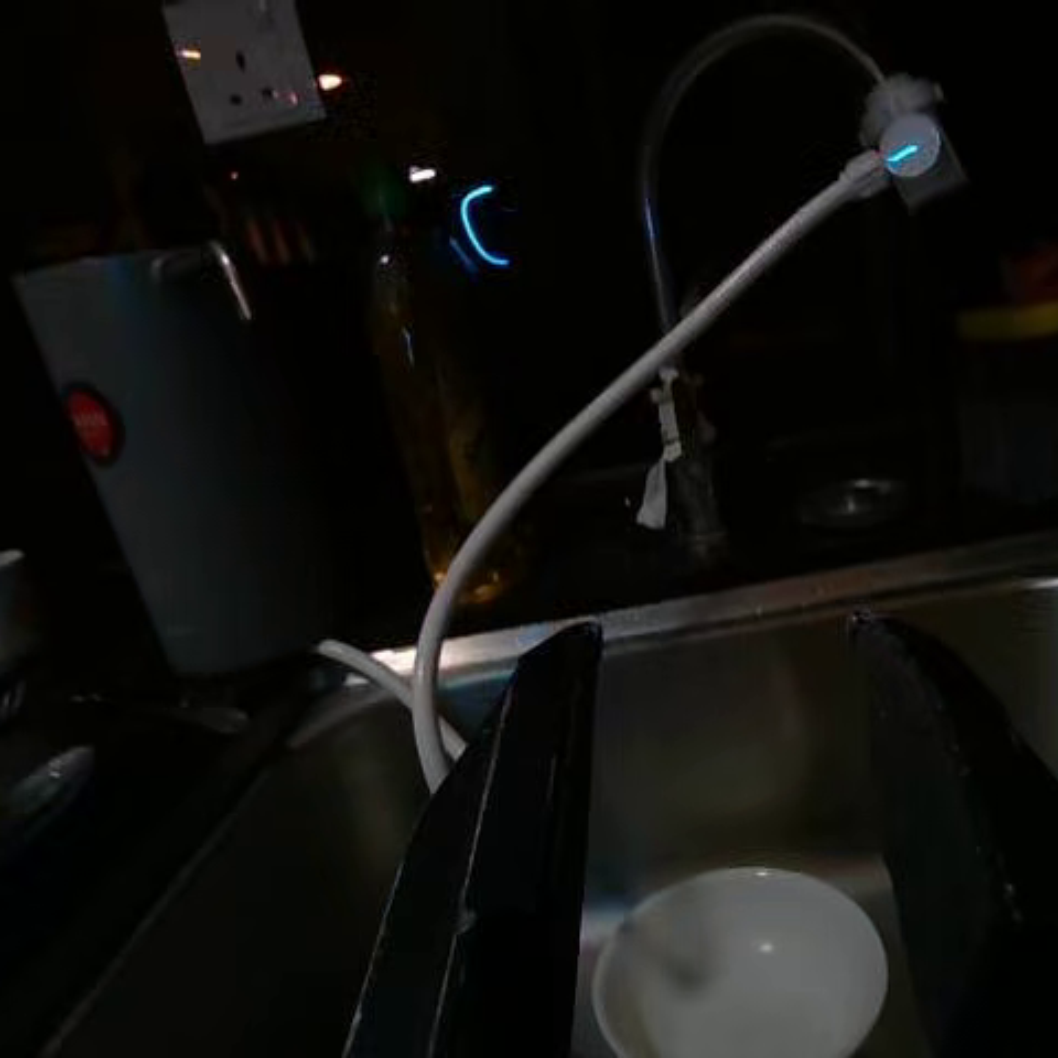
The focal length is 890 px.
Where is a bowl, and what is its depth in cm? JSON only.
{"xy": [743, 959], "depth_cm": 51.1}
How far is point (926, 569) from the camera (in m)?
0.534
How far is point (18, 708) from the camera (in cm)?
52.8
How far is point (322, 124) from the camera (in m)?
0.575
